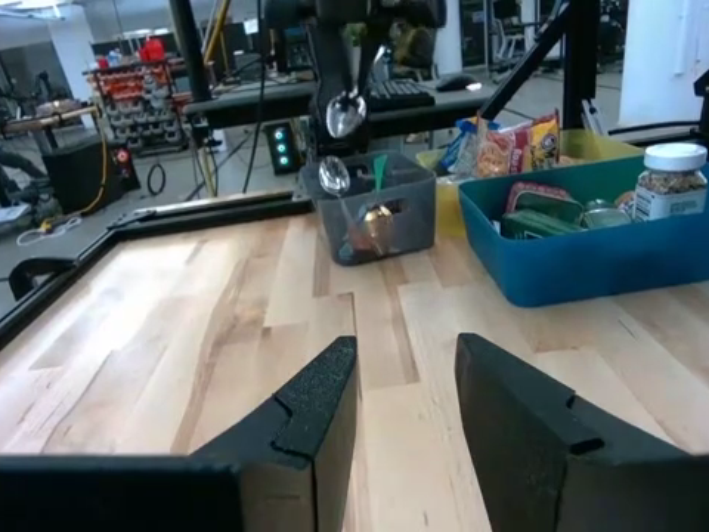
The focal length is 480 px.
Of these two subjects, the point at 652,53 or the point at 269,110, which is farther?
the point at 652,53

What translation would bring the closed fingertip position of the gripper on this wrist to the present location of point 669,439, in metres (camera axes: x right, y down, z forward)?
(0.169, 0.079, 0.159)

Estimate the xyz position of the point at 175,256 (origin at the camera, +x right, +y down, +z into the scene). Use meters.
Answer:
(-0.245, -0.013, 0.658)

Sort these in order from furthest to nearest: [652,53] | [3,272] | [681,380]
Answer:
[652,53] > [3,272] > [681,380]

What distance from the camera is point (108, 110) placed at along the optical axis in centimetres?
471.1

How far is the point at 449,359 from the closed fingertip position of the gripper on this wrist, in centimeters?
26.9

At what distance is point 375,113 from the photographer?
3.832ft

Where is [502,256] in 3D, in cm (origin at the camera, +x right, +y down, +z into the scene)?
(12.4, -0.8, 39.8)

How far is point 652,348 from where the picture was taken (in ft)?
1.11

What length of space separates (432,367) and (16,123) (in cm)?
469.8

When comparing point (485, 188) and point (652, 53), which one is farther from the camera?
point (652, 53)

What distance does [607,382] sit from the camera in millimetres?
317

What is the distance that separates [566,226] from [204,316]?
0.36 metres

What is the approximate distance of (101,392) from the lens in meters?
0.40

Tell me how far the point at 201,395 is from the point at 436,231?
34.2cm

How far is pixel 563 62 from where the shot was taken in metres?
0.69

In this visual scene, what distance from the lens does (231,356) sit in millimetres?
416

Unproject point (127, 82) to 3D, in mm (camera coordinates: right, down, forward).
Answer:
(-2209, -1793, 4694)

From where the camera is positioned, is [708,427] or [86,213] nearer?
[708,427]

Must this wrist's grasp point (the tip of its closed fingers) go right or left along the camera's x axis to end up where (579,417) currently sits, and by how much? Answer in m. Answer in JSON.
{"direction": "right", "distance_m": 0.020}

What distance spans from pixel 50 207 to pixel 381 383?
4.63 metres

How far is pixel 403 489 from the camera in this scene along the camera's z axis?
0.874 feet

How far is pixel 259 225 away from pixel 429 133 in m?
0.65

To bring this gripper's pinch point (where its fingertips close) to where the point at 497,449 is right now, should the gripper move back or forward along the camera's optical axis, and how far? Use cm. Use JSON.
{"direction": "back", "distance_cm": 2.9}

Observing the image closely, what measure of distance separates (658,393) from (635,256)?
132 millimetres

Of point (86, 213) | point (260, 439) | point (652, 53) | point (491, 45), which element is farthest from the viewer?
point (491, 45)

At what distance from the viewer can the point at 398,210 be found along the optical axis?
52.6 centimetres
